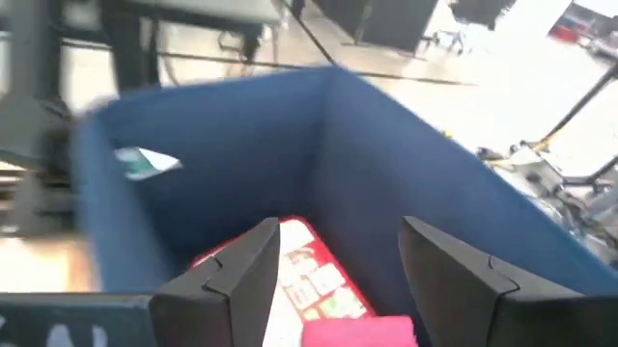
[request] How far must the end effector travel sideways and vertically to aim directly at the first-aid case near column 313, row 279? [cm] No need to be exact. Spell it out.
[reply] One centimetre to the left, then seventeen centimetres down.
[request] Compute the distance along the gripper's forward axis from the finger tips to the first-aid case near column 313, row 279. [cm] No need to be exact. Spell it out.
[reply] Nineteen centimetres.
